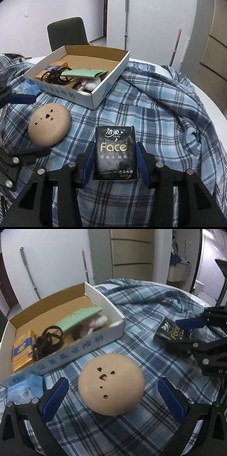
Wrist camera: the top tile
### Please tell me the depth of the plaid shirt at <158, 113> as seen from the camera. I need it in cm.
19.1 centimeters

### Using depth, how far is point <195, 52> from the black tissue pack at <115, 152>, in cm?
104.8 centimeters

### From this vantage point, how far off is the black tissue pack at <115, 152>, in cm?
11.2 centimeters

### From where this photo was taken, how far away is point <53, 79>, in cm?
20.9 centimeters

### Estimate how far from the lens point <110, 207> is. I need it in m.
0.094 meters

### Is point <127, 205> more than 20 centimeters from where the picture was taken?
no

